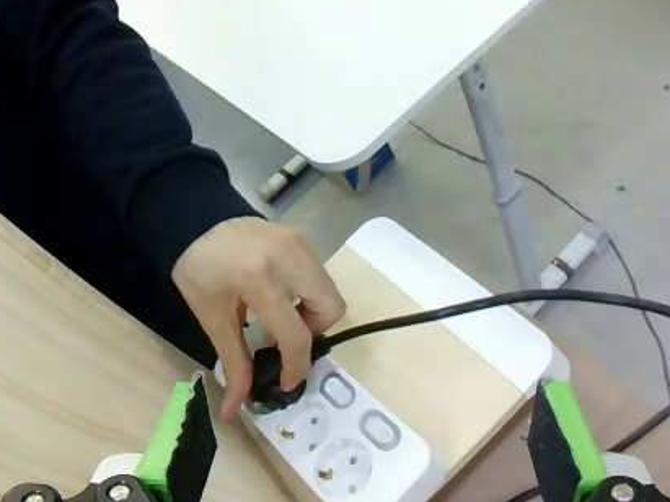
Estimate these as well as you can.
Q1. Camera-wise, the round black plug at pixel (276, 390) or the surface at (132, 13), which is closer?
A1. the round black plug at pixel (276, 390)

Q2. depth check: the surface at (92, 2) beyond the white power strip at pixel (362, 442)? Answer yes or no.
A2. yes

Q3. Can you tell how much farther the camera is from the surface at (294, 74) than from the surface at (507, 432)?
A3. ~40.6cm

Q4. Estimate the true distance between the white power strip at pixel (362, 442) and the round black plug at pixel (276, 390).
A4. ~7.1cm

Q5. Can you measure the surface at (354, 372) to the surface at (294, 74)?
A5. ~51.5cm

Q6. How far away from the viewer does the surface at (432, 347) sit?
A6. ~41.7cm

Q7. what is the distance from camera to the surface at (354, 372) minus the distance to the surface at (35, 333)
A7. ~18.9cm

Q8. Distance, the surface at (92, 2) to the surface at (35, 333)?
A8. ~30.7cm

